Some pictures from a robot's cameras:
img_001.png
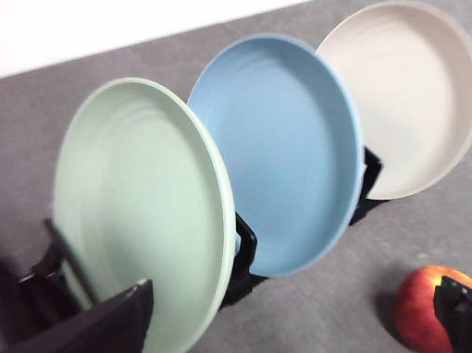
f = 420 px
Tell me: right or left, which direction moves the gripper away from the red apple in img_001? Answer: Left
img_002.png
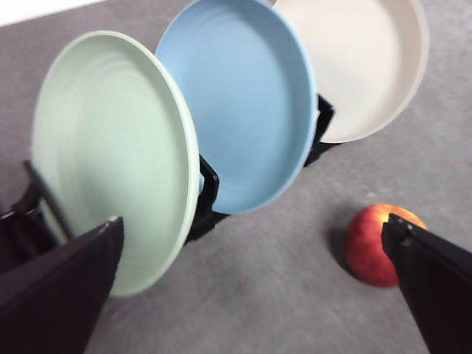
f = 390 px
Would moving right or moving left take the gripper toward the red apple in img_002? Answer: Right
